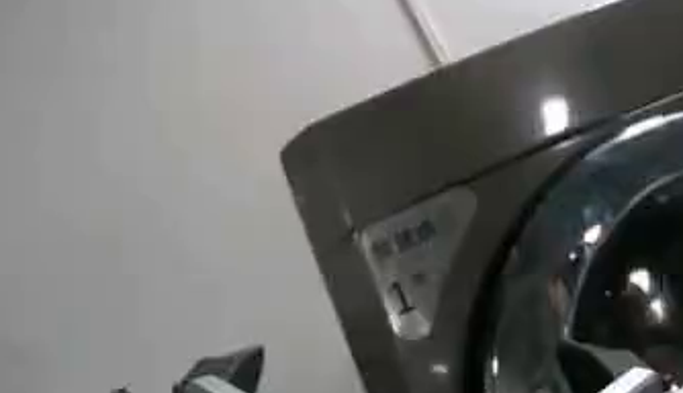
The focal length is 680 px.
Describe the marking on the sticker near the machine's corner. It has a dark number 1 below a line of blurry dark characters on a pale background.
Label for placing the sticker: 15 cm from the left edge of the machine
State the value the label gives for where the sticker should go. The label gives 15 cm.
Depth order question: does the spot at pixel [272, 78] come after the spot at pixel [434, 201] going away from the camera? yes
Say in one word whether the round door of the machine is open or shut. Shut
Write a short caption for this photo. A tilted close-up shows the corner of a dark front-loading machine against a pale wall.
Check whether the dryer at [403, 164] lies at a greater depth than the spot at pixel [311, 383]. no
